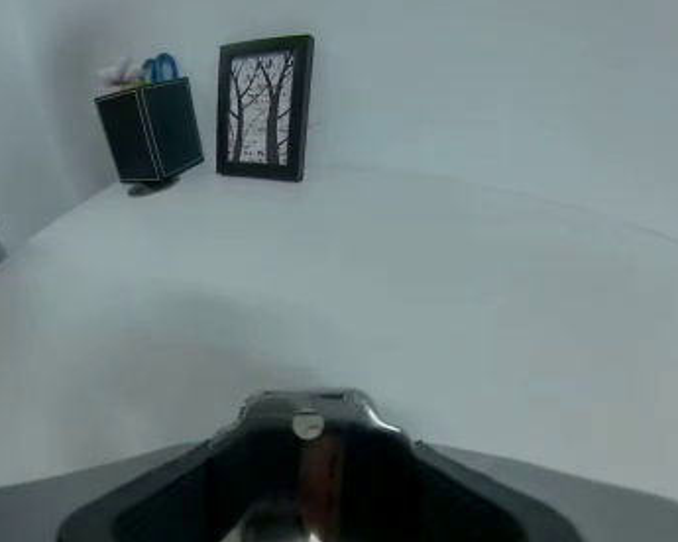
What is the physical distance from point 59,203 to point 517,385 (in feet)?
2.608

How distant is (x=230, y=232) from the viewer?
246 mm

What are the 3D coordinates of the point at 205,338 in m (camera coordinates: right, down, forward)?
(-0.078, 0.039, 0.159)

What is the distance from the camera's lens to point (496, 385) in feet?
0.464

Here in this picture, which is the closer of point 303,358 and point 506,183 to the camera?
point 303,358

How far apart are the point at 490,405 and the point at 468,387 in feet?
0.046

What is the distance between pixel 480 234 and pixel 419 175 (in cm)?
12.0

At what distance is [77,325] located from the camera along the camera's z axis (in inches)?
6.40

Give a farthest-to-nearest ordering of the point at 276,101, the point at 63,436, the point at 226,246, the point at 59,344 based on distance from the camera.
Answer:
1. the point at 276,101
2. the point at 226,246
3. the point at 59,344
4. the point at 63,436

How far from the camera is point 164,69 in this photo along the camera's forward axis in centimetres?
31.7

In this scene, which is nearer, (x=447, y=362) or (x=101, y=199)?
(x=447, y=362)

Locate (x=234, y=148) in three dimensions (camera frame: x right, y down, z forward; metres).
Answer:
(-0.121, -0.148, 0.331)

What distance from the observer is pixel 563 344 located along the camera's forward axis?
163mm

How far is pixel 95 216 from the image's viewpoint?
0.927 feet

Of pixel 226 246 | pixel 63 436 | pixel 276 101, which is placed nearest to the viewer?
pixel 63 436

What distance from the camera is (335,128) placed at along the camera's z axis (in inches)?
13.16

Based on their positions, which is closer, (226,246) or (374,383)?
(374,383)

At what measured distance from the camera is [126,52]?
31.6cm

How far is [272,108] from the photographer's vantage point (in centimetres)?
30.3

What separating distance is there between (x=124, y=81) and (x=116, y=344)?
346 mm

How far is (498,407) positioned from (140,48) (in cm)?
54.7

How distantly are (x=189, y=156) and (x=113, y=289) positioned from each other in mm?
248

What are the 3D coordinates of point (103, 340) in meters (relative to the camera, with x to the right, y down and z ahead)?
(-0.151, 0.042, 0.153)
